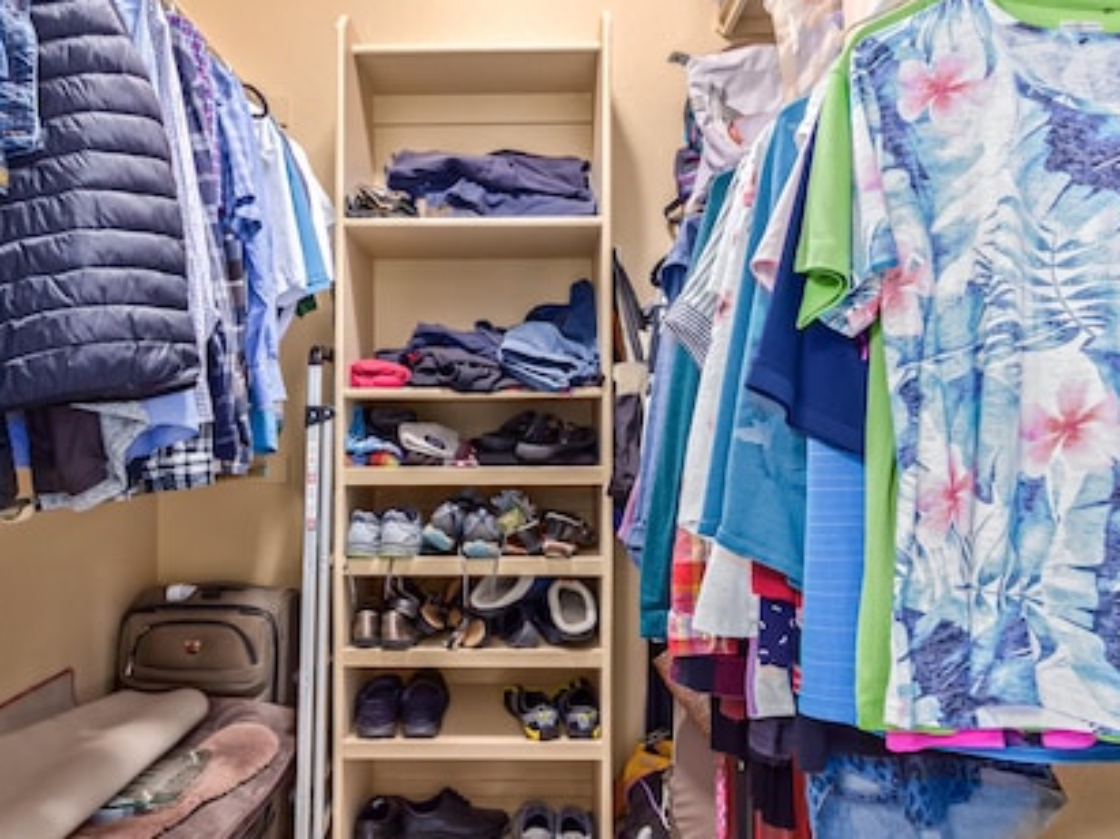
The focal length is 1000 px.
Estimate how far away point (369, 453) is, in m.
1.94
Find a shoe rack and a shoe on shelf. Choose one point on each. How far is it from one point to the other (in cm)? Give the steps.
Shoe rack: pixel (470, 295), depth ≈ 219.8 cm
Shoe on shelf: pixel (448, 821), depth ≈ 198.4 cm
Gap in the image plane ≈ 107.4 cm
Depth gap = 219.8 − 198.4 = 21.4 cm
Total distance = √(gap in the image plane² + depth gap²) = √(107.4² + 21.4²) = 109.5 cm
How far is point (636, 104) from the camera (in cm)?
219.8
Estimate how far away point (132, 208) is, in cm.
102.8
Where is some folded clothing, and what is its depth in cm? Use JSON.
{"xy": [494, 183], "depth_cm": 199.4}
